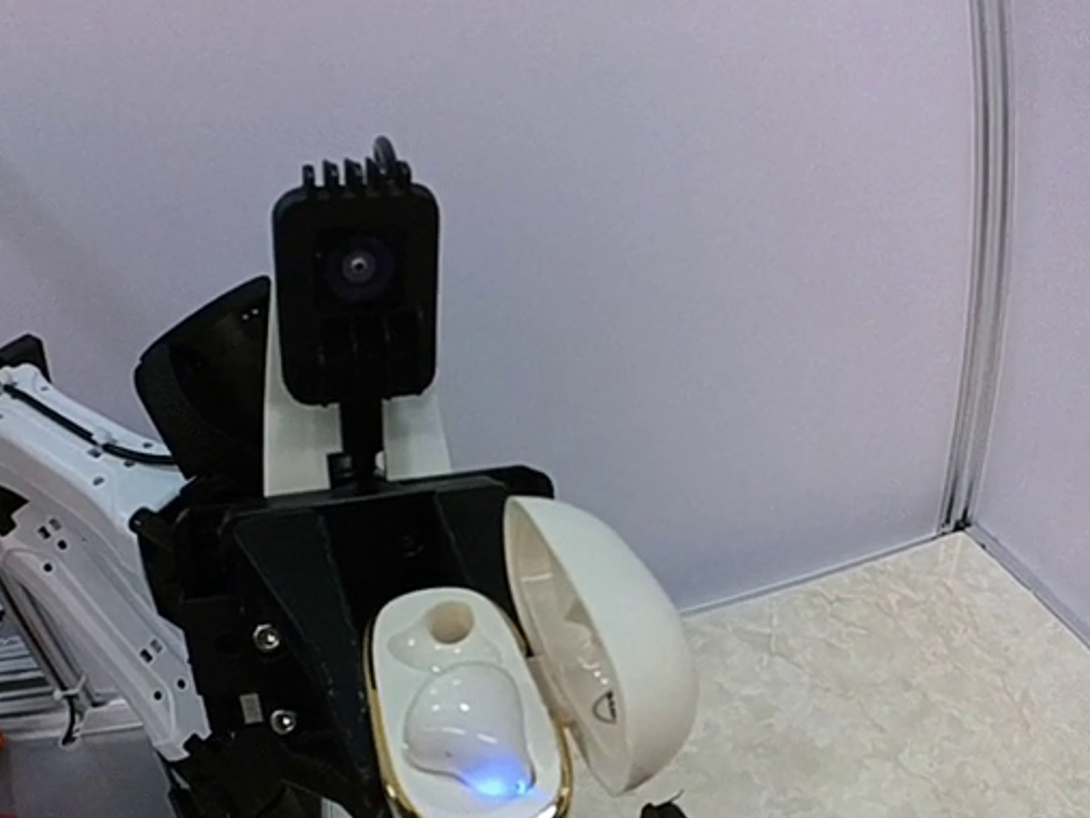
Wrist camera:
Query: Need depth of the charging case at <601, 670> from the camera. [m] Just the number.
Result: 0.077
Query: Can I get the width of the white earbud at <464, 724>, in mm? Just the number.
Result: 13
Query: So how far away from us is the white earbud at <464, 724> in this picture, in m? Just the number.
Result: 0.077
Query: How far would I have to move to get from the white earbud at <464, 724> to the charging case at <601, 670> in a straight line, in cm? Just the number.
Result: 1.6
